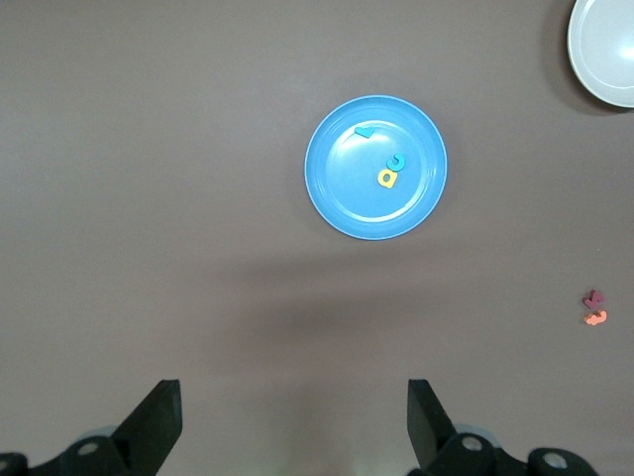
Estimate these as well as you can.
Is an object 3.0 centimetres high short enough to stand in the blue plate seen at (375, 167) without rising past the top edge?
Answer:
no
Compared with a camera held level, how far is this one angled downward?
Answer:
~80°
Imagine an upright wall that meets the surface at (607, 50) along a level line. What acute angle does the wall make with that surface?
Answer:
~89°
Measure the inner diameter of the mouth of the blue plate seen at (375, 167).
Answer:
~18.5 centimetres
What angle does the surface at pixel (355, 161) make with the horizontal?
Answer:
~1°
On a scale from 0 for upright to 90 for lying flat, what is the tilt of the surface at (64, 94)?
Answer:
~90°
